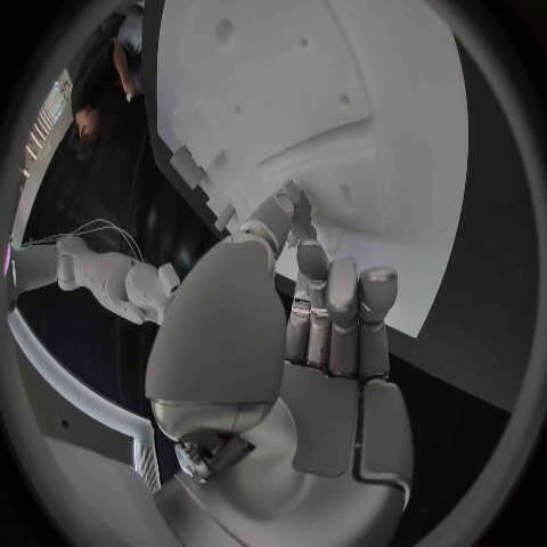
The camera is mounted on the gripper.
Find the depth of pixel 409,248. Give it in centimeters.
From where the picture was taken, pixel 409,248 is about 9.3 cm away.
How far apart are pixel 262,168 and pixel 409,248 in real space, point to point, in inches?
The distance separating pixel 262,168 and pixel 409,248 is roughly 5.8 in.
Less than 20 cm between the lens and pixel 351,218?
Yes
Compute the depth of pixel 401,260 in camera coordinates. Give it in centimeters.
The depth of pixel 401,260 is 10.7 cm.
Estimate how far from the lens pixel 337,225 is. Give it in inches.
Seen from the camera, pixel 337,225 lies at a depth of 5.0 in.
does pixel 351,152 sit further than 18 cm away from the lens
No
